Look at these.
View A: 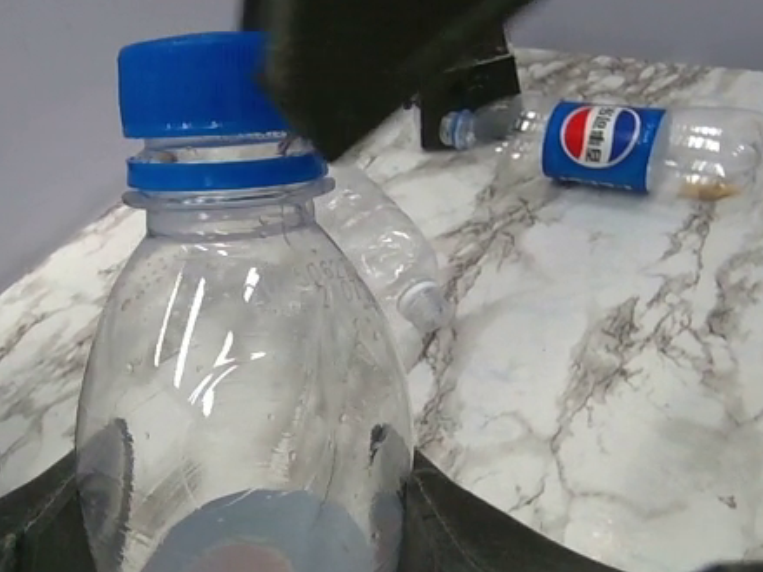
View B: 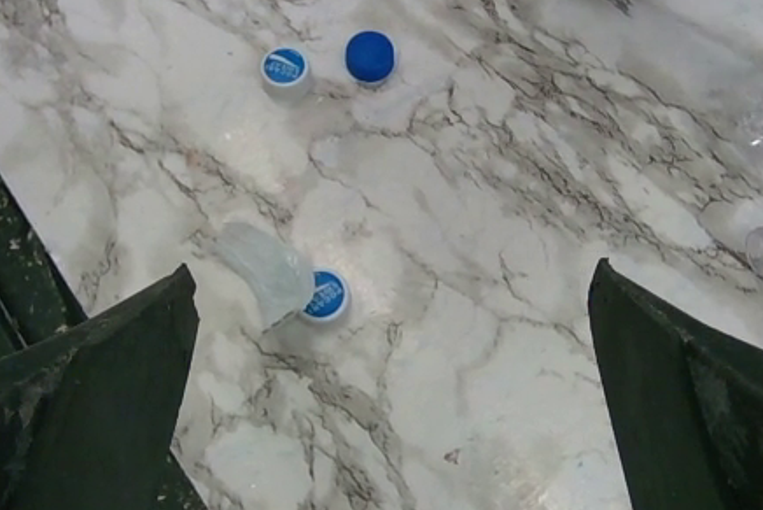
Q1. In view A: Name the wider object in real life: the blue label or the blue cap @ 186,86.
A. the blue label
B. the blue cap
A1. A

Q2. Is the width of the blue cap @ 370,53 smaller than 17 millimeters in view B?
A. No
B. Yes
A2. A

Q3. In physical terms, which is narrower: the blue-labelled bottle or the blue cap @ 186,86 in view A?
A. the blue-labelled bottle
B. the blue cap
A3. B

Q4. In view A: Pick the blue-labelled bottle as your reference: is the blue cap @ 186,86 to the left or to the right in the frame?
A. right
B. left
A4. B

